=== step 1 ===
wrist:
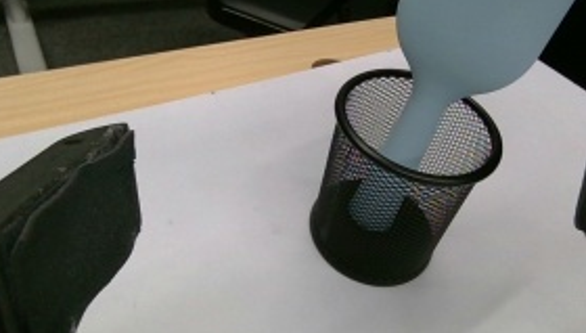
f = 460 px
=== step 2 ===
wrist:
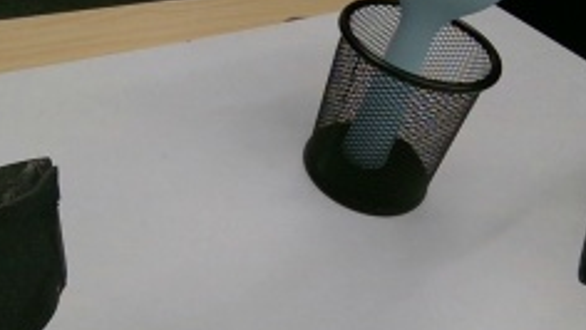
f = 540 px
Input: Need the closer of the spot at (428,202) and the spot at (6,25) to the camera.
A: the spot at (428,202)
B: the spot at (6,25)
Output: A
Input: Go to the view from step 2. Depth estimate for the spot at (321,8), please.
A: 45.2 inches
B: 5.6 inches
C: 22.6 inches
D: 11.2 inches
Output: C
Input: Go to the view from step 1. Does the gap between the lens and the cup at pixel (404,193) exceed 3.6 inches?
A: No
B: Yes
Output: B
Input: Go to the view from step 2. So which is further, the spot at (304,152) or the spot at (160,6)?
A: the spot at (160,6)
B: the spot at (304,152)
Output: A
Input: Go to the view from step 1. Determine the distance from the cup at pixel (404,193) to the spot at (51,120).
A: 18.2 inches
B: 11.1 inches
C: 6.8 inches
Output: B
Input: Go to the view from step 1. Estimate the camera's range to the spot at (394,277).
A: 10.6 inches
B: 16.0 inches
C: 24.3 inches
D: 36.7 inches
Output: A
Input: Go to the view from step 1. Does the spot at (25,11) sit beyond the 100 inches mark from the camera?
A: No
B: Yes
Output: A
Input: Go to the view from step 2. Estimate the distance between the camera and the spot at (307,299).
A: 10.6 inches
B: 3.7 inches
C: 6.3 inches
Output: A
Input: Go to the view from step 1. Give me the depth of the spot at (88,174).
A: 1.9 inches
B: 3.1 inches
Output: B
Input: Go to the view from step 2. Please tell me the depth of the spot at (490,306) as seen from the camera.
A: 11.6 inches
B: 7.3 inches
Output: A
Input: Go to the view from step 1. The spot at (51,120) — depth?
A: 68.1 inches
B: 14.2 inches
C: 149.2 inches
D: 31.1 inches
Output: B
